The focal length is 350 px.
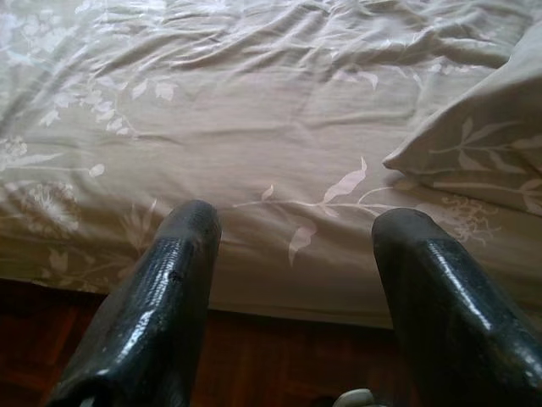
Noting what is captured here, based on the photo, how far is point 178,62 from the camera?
1.731 feet

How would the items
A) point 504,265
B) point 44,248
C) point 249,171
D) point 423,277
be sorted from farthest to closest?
point 44,248 → point 249,171 → point 504,265 → point 423,277

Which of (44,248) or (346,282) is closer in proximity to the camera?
(346,282)

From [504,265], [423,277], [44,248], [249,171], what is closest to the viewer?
[423,277]

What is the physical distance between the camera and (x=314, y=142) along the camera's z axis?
0.421 m

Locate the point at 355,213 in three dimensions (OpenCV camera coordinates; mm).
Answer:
(89, 10, 367)

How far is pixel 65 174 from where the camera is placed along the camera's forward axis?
451 mm

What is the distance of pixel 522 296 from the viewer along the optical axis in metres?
0.351

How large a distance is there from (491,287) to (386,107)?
1.339ft

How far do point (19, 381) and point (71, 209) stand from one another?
0.622 meters

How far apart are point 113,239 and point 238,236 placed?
16.5cm

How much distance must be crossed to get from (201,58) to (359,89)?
246mm

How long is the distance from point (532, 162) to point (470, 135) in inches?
2.36

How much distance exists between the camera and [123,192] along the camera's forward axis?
42.3 centimetres

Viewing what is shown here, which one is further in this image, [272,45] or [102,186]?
[272,45]

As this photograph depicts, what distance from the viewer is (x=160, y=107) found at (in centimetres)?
48.5

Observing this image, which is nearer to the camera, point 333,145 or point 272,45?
point 333,145

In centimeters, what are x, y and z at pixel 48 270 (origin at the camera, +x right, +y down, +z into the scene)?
(-34.6, 10.5, 53.1)

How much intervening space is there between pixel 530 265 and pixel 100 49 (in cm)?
66.8

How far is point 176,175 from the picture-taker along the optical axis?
0.423m

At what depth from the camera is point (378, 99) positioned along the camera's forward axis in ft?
1.444

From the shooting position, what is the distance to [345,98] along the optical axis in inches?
17.67

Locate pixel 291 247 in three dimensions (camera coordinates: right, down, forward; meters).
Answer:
(0.022, 0.048, 0.379)
